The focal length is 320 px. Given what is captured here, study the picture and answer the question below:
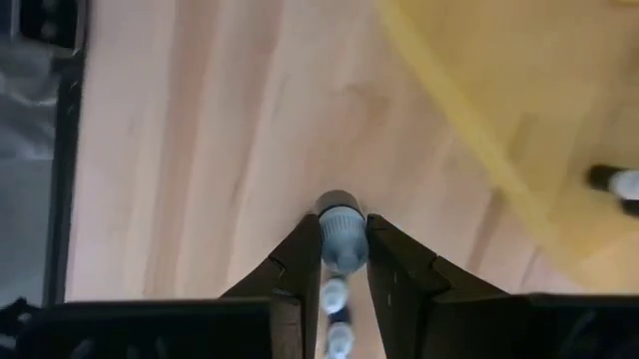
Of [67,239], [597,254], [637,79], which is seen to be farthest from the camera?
[67,239]

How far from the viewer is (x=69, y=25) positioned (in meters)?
0.219

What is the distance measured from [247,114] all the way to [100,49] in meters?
0.121

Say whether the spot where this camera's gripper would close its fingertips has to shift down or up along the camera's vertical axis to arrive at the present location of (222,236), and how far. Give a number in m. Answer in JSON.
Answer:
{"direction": "down", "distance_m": 0.029}

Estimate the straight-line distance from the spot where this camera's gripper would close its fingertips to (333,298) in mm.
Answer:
124

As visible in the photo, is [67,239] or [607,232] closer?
[607,232]

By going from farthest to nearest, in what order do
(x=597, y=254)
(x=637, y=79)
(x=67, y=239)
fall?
(x=67, y=239) > (x=597, y=254) > (x=637, y=79)

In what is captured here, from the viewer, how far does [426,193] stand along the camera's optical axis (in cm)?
23.8

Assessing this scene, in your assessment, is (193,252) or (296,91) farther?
(193,252)

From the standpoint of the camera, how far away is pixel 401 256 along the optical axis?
7.7 centimetres

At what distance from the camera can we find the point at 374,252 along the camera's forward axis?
0.095 meters

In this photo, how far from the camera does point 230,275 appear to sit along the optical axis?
264 millimetres

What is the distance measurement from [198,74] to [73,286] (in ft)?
0.710

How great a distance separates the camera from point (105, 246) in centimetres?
27.0

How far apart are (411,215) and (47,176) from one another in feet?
0.964

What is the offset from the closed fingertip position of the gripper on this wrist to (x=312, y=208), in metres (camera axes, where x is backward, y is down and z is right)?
(-0.139, 0.005, -0.015)

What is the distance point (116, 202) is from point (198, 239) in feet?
0.241

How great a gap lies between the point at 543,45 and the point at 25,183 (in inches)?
16.00

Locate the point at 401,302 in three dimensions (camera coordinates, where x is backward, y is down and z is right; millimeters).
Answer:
(-75, 29, 20)

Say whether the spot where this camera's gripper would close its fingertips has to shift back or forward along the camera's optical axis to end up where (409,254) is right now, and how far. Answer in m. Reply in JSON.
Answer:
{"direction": "back", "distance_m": 0.031}

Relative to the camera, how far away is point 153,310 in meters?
0.034

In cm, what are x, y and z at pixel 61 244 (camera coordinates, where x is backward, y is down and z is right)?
(-27.3, 5.7, -21.8)

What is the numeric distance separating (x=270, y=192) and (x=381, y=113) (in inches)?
4.01

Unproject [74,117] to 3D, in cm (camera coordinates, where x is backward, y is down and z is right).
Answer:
(-25.2, -4.7, -19.0)

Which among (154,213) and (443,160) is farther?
(154,213)

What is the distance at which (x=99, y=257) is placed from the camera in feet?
0.894

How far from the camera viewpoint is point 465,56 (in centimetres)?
21.9
